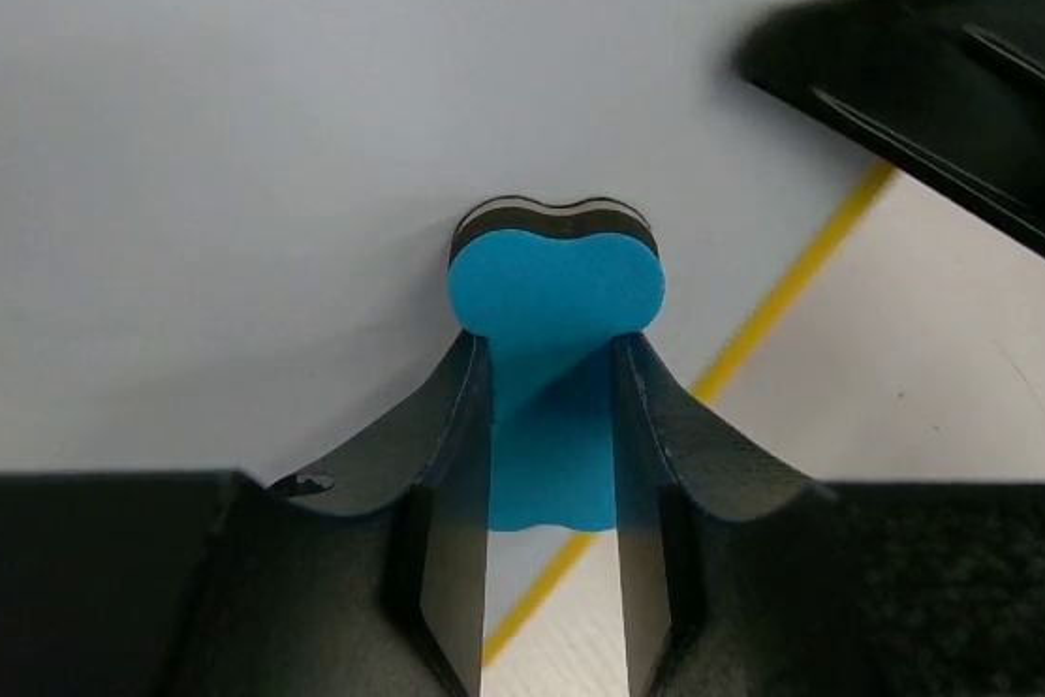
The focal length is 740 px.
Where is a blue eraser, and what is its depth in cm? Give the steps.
Location: (549, 282)
Edge pixels: (552, 522), (558, 206)
Span in the image = √((558 - 552)² + (522 - 206)²) = 316 px
True span ≈ 6.1 cm
Depth = focal length × true span / span in the image = 740 × 6.1 / 316 = 14.3 cm
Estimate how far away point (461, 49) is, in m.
0.131
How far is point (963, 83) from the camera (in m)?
0.125
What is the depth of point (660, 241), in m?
0.156
